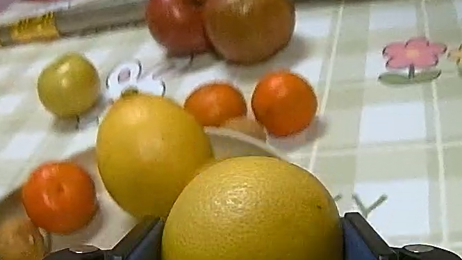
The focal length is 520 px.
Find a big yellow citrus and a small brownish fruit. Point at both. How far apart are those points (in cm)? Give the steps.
Big yellow citrus: at (252, 257), depth ≈ 11.7 cm
Small brownish fruit: at (21, 243), depth ≈ 23.1 cm
Difference in the image plane ≈ 11.7 cm
Depth difference = 23.1 - 11.7 = 11.4 cm
Distance = √(difference in the image plane² + depth difference²) = √(11.7² + 11.4²) = 16.3 cm
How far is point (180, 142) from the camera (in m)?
0.230
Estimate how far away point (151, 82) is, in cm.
38.5
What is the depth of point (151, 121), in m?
0.230
